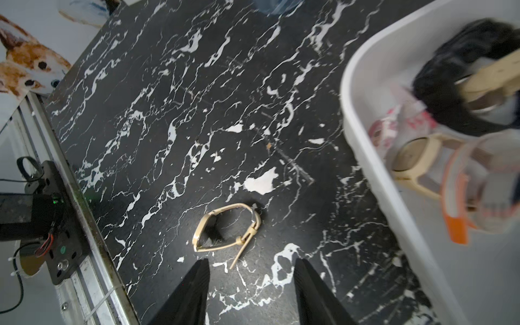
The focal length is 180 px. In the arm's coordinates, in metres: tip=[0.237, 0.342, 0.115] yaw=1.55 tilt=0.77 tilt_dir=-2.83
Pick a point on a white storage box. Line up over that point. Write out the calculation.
White storage box: at (468, 276)
Spot straight below the gripper: (283, 241)
Gap right in the image ≈ 0.145 m
Gap up in the image ≈ -0.018 m
Image right, in the arm's axes = (cos(yaw), sin(yaw)) = (cos(1.55), sin(1.55)) = (0.021, 1.000)
Image up, in the arm's axes = (-sin(yaw), cos(yaw)) = (-1.000, 0.021)
Move = gap right · image right + gap up · image up = 0.145 · (0.021, 1.000) + (-0.018) · (-1.000, 0.021) = (0.021, 0.145) m
Target = tip + move = (0.237, 0.342) + (0.021, 0.145) = (0.258, 0.487) m
Length of the move = √(0.021² + 0.145²) = 0.147 m
Already lined up (within 0.02 m)? 0.147 ≥ 0.02, so no
